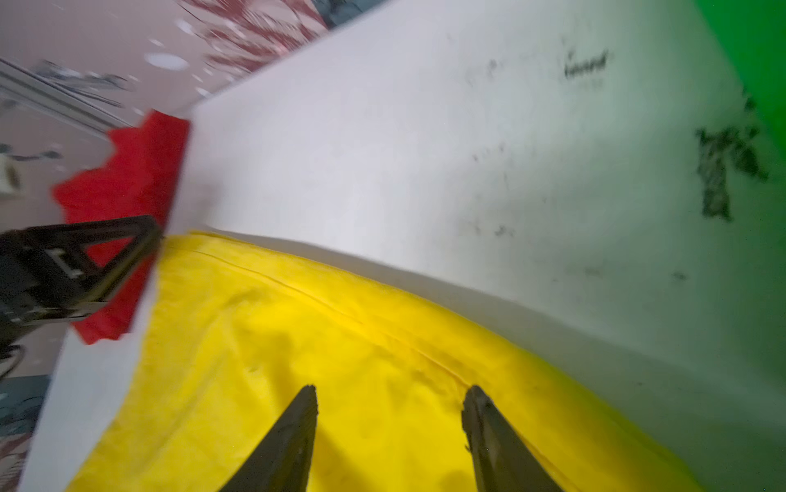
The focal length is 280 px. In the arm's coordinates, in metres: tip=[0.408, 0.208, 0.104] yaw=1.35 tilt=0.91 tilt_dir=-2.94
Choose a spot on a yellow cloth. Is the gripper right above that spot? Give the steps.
Yellow cloth: at (266, 323)
Going straight down, the gripper lands at: (451, 376)
Offset right in the image ~ -0.169 m
Offset up in the image ~ 0.033 m
Image right, in the arm's axes = (cos(yaw), sin(yaw)) = (cos(1.35), sin(1.35)) = (0.219, 0.976)
Image up, in the arm's axes = (-sin(yaw), cos(yaw)) = (-0.976, 0.219)
Move = offset right * image right + offset up * image up = -0.169 * (0.219, 0.976) + 0.033 * (-0.976, 0.219) = (-0.069, -0.158) m
Goal = tip + move = (0.408, 0.208) + (-0.069, -0.158) = (0.339, 0.050) m
Length of the move = sqrt((-0.069)**2 + (-0.158)**2) = 0.172 m
Lined up (within 0.02 m)? 0.172 >= 0.02, so no
